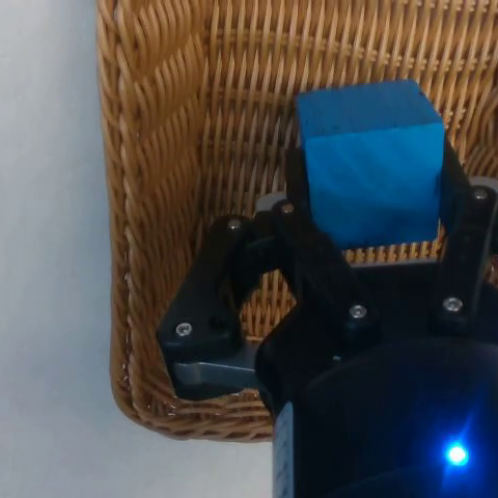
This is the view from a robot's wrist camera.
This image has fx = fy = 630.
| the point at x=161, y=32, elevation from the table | 1.7 inches |
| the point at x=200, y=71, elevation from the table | 0.6 inches |
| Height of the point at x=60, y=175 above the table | 0.0 inches |
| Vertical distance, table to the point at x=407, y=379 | 7.9 inches |
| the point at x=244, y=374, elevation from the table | 6.8 inches |
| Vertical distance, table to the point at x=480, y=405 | 8.2 inches |
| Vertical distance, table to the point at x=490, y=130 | 0.7 inches |
